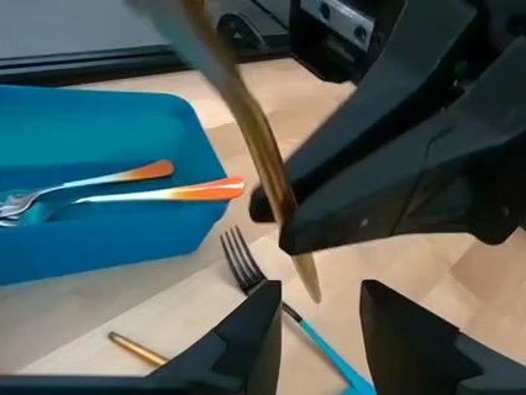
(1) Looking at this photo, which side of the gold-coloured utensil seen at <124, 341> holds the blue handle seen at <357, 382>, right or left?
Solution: right
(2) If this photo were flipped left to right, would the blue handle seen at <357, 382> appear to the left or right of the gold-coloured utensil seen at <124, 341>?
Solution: left
